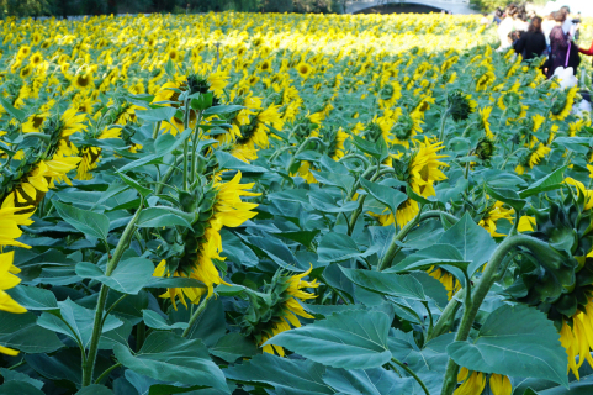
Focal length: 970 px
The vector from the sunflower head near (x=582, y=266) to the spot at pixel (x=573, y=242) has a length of 3.1 centimeters.
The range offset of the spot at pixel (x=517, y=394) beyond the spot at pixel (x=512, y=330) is 22.9 centimeters.
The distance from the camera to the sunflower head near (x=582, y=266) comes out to 99.9 centimeters.
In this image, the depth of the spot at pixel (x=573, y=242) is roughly 98.6 centimeters.
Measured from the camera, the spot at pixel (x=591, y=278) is 99.8 centimeters away.
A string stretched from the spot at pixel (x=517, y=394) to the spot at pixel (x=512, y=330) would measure 25.6 centimeters.
